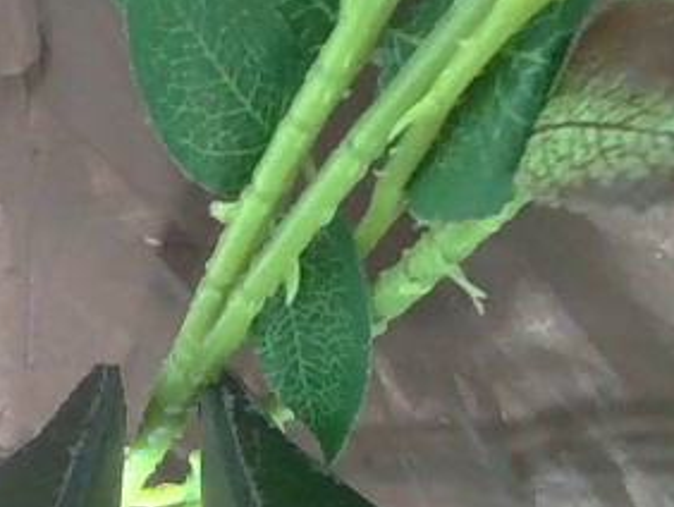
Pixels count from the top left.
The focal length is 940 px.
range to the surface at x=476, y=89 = 9.2 centimeters
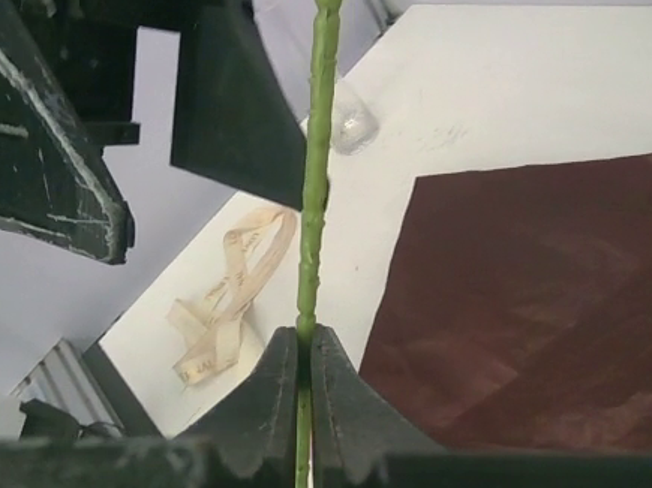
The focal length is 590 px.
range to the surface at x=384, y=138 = 76.1 centimeters
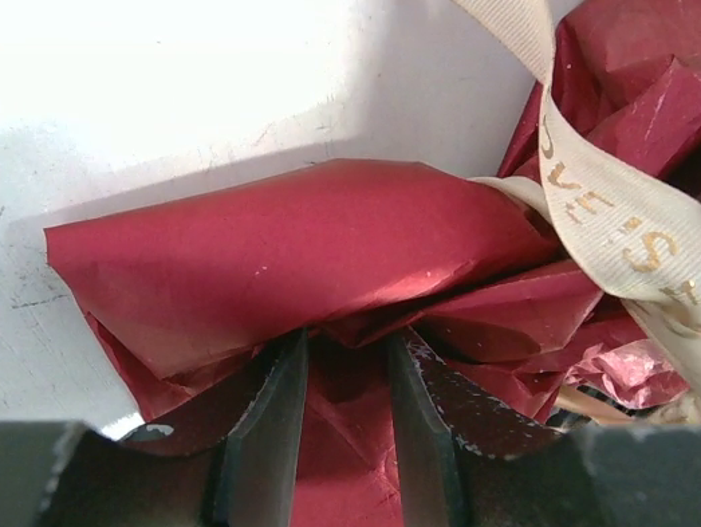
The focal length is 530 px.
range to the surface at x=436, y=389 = 9.3 centimeters
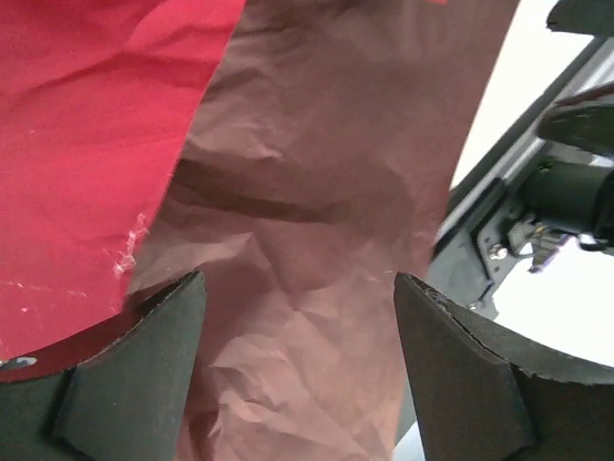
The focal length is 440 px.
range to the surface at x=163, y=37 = 16.7 centimeters
